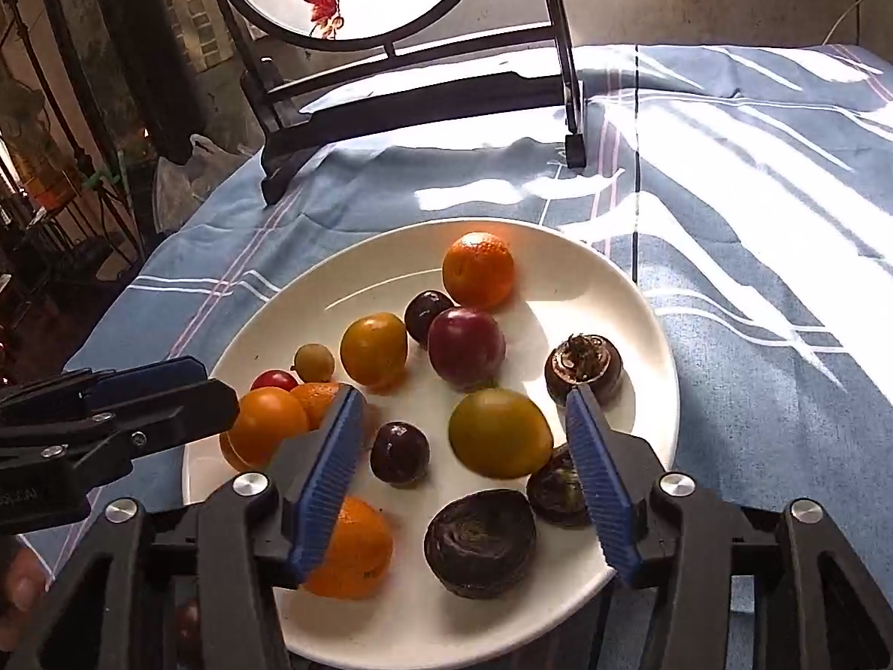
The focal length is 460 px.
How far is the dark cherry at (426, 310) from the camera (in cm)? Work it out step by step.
True size ≈ 2.9 cm
Endpoints: (410, 335), (439, 292)
Size in pixels = √((439 - 410)² + (335 - 292)²) = 52 px
Depth = focal length · true size / size in pixels = 460 · 2.9 / 52 = 25.7 cm
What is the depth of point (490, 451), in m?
0.166
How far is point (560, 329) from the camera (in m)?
0.244
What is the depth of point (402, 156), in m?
0.474
